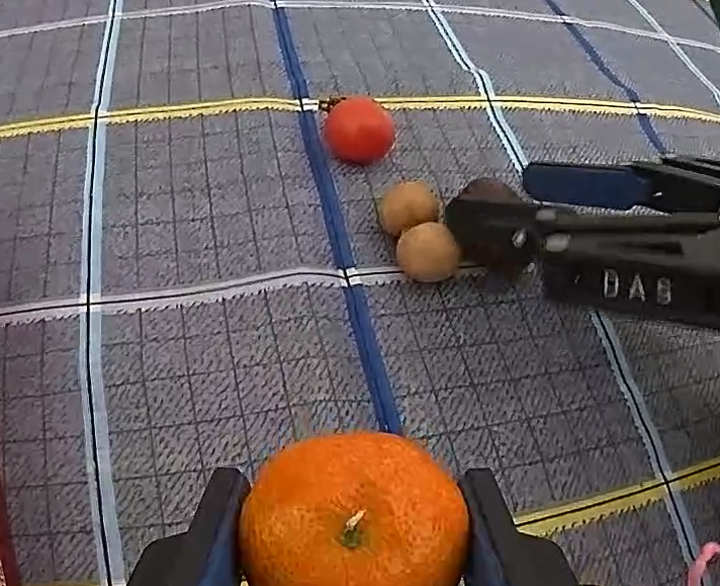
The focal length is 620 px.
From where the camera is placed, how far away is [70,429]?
0.195 m

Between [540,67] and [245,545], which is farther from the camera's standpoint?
[540,67]

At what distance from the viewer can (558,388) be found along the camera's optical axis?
23.1cm

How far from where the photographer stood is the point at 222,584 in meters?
0.087

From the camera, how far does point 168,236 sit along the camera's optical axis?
0.816 ft

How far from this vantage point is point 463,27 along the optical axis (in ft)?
1.238

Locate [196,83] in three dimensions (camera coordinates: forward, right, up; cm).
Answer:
(30.7, -8.5, 11.1)

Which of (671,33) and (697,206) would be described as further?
(671,33)

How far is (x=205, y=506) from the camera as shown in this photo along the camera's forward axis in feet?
0.313

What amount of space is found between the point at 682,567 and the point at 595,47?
1.133ft

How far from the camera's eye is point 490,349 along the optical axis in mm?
237

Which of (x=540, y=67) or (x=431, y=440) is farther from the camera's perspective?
(x=540, y=67)

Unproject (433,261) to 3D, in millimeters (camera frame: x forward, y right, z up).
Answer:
(237, 28, 12)

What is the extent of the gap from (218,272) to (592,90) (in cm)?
26.1

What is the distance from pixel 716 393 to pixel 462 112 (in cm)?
19.1

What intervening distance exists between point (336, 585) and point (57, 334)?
0.561 ft

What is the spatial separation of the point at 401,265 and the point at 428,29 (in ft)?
0.659

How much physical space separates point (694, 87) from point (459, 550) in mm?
422

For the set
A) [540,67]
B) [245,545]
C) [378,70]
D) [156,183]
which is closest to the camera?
[245,545]

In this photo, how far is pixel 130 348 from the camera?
21.4 cm

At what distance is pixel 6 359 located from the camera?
0.672 ft

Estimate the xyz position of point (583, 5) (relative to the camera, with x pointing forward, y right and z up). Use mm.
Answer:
(434, 176, 229)

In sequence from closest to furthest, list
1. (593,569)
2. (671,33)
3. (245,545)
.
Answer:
(245,545) < (593,569) < (671,33)
